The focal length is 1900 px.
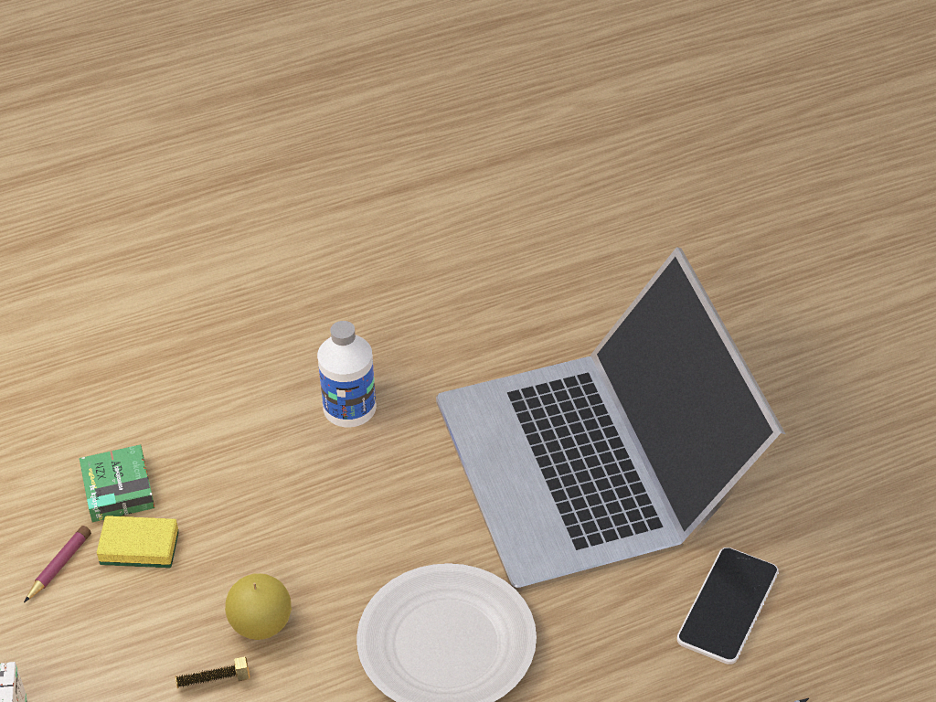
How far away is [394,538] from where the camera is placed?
2299 mm

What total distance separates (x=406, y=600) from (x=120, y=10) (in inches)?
48.81

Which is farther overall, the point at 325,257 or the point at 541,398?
the point at 325,257

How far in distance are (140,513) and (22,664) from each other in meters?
0.24

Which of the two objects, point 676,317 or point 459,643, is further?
point 676,317

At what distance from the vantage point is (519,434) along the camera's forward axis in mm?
2392

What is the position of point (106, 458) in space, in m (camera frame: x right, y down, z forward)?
(-0.447, 0.133, 2.354)

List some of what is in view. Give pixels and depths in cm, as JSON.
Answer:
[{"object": "plate", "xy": [446, 635], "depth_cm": 219.9}, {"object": "phone", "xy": [728, 605], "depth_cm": 221.6}]

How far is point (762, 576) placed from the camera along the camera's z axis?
7.362ft

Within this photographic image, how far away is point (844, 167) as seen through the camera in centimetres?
273.8

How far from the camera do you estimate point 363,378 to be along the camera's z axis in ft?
7.76

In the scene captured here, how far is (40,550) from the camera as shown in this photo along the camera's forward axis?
229.5 centimetres

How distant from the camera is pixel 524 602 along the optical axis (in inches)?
87.10

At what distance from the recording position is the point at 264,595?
7.094 ft

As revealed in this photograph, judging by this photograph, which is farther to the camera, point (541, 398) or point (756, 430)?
point (541, 398)

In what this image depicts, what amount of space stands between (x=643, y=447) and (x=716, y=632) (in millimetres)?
275

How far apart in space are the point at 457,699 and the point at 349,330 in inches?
18.96

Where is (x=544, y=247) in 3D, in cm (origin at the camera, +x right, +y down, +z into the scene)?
(10.6, -14.4, 263.6)
